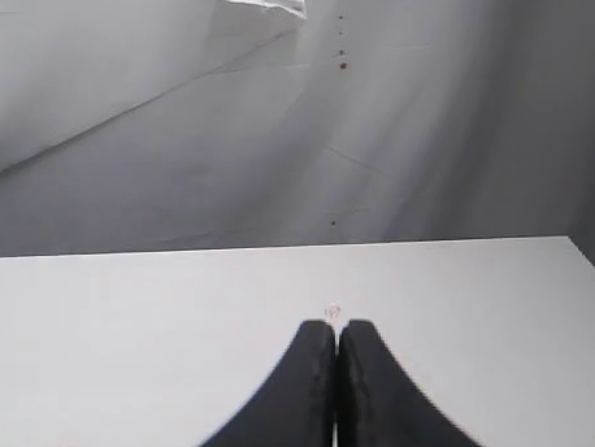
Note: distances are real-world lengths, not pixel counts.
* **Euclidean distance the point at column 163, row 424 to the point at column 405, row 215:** 0.633 meters
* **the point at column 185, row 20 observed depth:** 0.879 meters
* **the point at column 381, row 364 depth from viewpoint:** 0.097 meters
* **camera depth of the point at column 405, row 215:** 1.023 meters
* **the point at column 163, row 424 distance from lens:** 0.474 meters
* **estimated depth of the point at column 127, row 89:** 0.918 meters
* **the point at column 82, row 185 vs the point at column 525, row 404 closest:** The point at column 525, row 404
